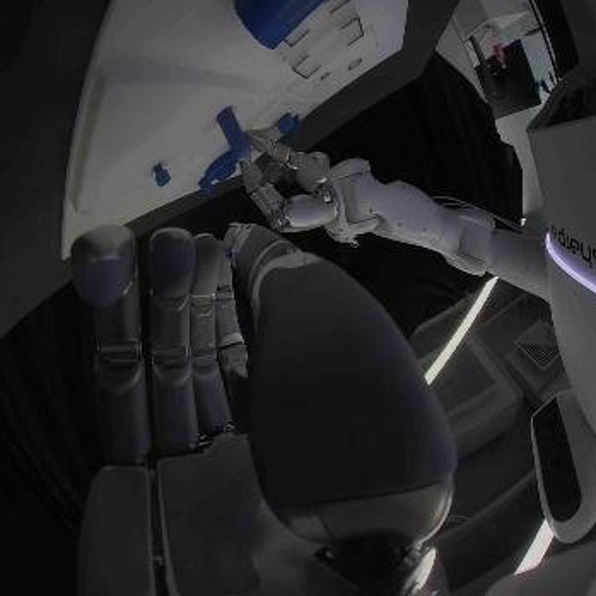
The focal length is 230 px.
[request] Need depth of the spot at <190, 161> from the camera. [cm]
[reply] About 21.5 cm
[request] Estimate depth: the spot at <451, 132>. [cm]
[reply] About 109.5 cm
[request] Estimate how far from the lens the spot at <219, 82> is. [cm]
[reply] About 13.2 cm
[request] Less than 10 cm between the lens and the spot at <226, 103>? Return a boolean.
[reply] False
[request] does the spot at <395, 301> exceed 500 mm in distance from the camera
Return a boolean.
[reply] True
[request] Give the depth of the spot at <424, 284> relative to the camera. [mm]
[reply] About 1319 mm
